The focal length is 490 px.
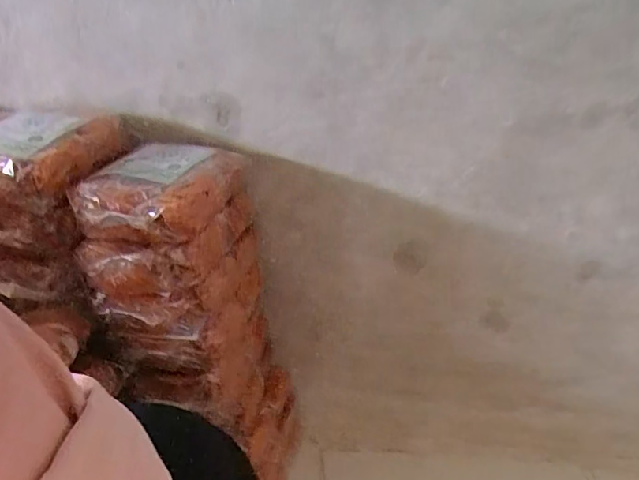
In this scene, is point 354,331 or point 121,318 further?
point 354,331

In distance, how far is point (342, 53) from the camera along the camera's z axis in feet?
1.78

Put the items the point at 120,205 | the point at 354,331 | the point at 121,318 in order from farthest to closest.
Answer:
1. the point at 354,331
2. the point at 121,318
3. the point at 120,205

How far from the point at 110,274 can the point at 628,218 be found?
1.929 feet

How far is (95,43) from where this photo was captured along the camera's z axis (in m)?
0.58

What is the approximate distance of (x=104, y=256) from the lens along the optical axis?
48.0 centimetres

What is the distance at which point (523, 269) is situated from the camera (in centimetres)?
62.4

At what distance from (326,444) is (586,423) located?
388 millimetres

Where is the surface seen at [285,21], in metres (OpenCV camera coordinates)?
(-0.032, -0.206, 0.460)

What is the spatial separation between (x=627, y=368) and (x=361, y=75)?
53.6 cm

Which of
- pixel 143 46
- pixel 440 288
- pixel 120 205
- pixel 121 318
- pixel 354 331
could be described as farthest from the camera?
pixel 354 331

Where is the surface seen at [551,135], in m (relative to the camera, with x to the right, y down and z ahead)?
(0.264, -0.119, 0.556)

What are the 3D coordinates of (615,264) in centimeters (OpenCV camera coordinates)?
(37.1, 3.0, 61.2)

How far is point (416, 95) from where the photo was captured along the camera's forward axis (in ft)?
1.81

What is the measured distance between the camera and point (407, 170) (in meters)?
0.59

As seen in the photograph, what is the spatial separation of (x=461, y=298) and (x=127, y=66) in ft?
1.69

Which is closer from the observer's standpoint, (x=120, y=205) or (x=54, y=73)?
(x=120, y=205)

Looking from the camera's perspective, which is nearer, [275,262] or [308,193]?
[308,193]

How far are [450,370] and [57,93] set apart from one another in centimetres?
65.3

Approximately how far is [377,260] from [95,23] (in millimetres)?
444

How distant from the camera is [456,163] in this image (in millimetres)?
577

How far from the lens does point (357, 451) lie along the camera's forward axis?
0.78 metres

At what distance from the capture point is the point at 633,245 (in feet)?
1.96
